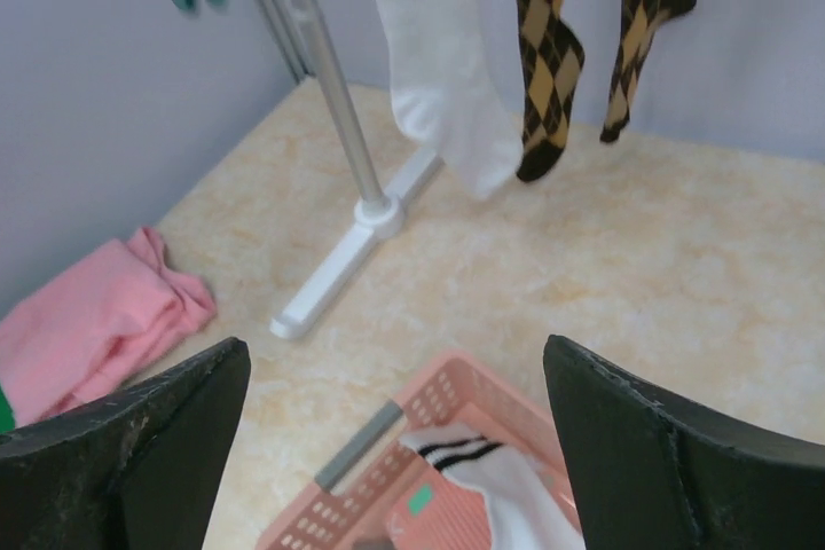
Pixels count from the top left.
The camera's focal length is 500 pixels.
With x set to the argyle sock at pixel x=633, y=56's center column, would img[:, :x] contain the white sock at pixel x=450, y=114's center? -> yes
If this photo were printed as a transparency, would the argyle sock at pixel x=633, y=56 appear on the right or left when viewed face-up? -> right
